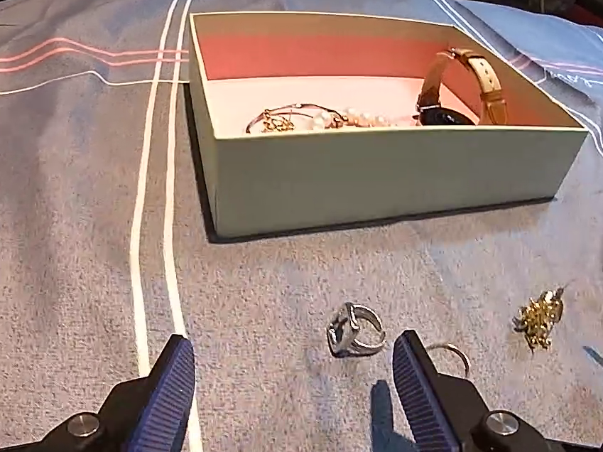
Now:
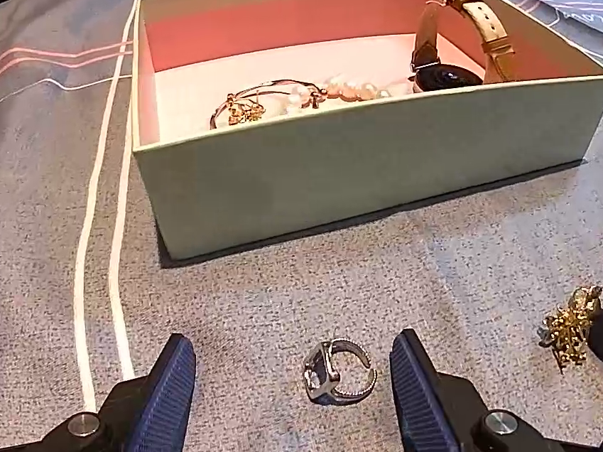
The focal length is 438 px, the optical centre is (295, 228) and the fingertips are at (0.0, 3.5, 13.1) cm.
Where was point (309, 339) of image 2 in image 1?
[333, 308]
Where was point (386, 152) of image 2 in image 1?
[400, 170]
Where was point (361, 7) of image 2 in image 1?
[379, 51]
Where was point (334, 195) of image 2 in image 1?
[352, 200]
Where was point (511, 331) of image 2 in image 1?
[492, 317]
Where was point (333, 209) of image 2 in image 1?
[351, 212]
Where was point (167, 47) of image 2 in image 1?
[216, 61]
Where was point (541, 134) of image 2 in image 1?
[521, 172]
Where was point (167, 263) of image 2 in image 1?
[214, 239]
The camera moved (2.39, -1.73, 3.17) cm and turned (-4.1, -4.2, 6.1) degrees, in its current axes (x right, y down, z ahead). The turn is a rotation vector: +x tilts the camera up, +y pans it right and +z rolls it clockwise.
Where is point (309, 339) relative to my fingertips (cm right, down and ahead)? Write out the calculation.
Match in image 1: (333, 308)
Lens distortion: small
Without the rotation = (333, 308) rotated by (4.1, 4.2, -6.1) degrees = (372, 270)
Disparity in y = 270 - 339 = -69 px
Pixels from centre = 270 - 228 = 42 px
Depth = (focal length · move down - pixels from centre · move ahead) / disparity = (438 · (-1.73) - 42 · 3.17) / (-69) = (-757.74 - 133.14) / (-69) = -890.88 / (-69) = 12.9 cm
Right of the camera = (x - centre x) · depth / focal length = (309 - 295) · 12.9 / 438 = 0.4 cm
Down from the camera = (y - centre y) · depth / focal length = (339 - 228) · 12.9 / 438 = 3.3 cm
Offset = (right, down, depth) - fingertips = (0.4, 3.3, 12.9) - (0.0, 3.5, 13.1) = (0.4, -0.2, -0.2) cm
Between the fingers? yes
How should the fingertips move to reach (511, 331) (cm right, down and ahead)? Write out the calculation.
Match in image 1: (492, 317)
Lens distortion: significant, but it mostly cancels in the depth
Without the rotation = (492, 317) rotated by (4.1, 4.2, -6.1) degrees = (537, 264)
Disparity in y = 264 - 331 = -67 px
Pixels from centre = 264 - 228 = 36 px
Depth = (focal length · move down - pixels from centre · move ahead) / disparity = (438 · (-1.73) - 36 · 3.17) / (-67) = (-757.74 - 114.12) / (-67) = -871.86 / (-67) = 13.0 cm
Right of the camera ≈ 7.2 cm
Down from the camera ≈ 3.4 cm
Offset = (right, down, depth) - fingertips = (7.2, 3.4, 13.0) - (0.0, 3.5, 13.1) = (7.2, -0.1, -0.1) cm
Between the fingers? no
